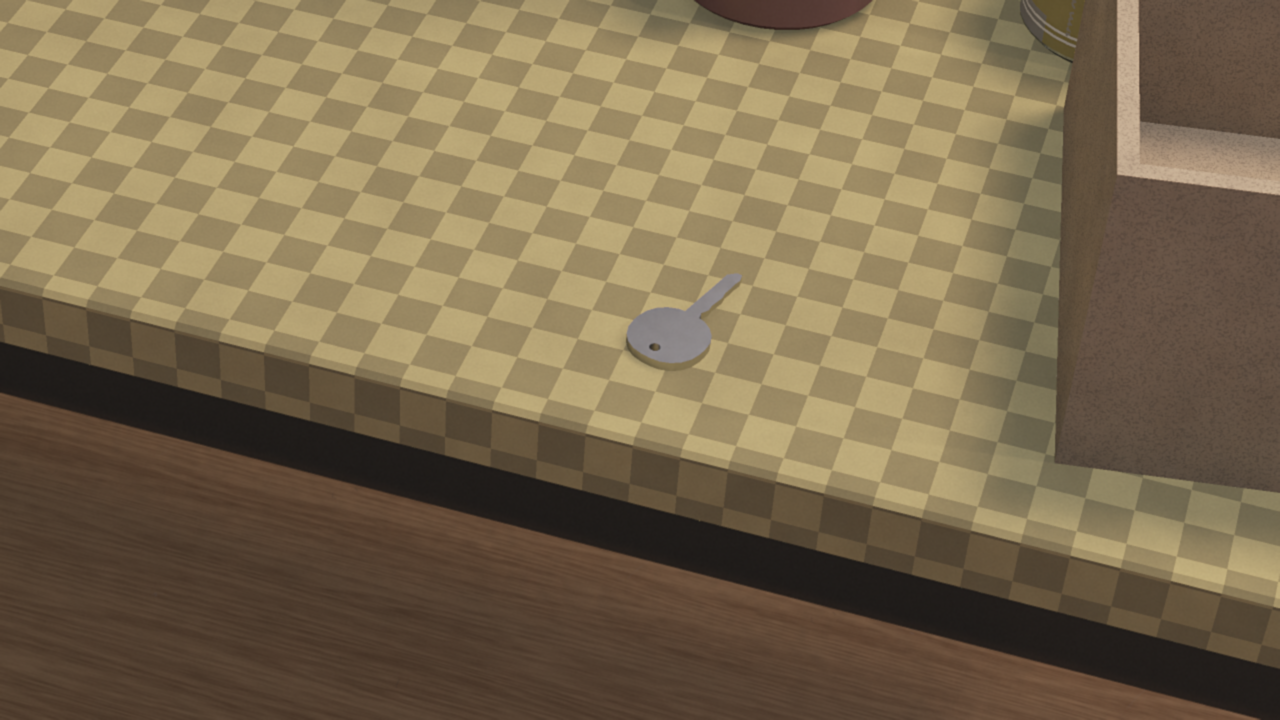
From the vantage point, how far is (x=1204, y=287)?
34.55 inches

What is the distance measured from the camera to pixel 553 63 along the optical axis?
108.4cm

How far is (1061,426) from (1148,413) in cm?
2.9

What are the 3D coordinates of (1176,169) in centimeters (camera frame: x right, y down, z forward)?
(16.2, -5.8, 85.8)

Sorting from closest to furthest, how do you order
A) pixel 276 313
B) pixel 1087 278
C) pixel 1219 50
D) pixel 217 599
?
1. pixel 1087 278
2. pixel 276 313
3. pixel 1219 50
4. pixel 217 599

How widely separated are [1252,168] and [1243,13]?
0.194 ft

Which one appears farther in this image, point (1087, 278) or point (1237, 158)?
point (1237, 158)

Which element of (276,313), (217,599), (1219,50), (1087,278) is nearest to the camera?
(1087,278)

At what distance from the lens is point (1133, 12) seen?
92.0 cm

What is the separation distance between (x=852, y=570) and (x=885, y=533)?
1.031 metres

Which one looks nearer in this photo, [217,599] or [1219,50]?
[1219,50]

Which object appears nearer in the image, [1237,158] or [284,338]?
[284,338]

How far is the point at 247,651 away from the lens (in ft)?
6.275

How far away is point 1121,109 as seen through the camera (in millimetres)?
879

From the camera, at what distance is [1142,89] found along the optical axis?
1065 millimetres

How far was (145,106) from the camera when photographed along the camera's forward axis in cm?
104.8

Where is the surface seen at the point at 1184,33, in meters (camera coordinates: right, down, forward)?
(0.201, -0.120, 1.046)

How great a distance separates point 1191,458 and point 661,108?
0.256 meters

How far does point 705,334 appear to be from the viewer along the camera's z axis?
965mm

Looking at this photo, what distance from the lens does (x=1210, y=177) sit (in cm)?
85.6

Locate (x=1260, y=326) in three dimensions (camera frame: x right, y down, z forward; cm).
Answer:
(19.3, -1.0, 88.5)

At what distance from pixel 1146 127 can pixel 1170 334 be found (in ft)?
0.651

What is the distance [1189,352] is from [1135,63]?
9.3cm
